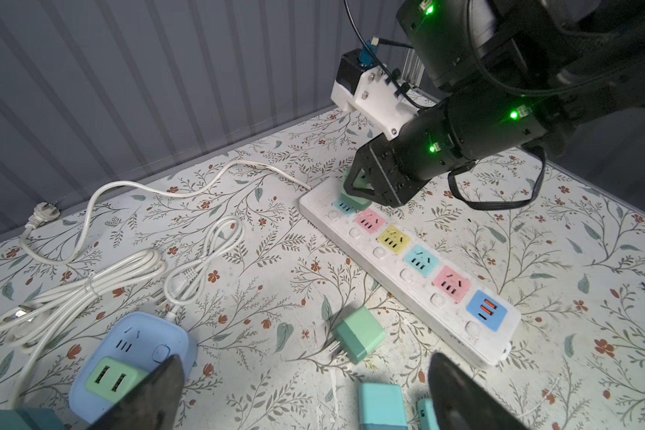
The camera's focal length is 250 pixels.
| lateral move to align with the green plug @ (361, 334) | 6 centimetres right |
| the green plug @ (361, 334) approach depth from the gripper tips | 14 centimetres |
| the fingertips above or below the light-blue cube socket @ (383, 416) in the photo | above |
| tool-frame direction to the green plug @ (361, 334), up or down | down |
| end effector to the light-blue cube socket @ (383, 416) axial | 7 centimetres |
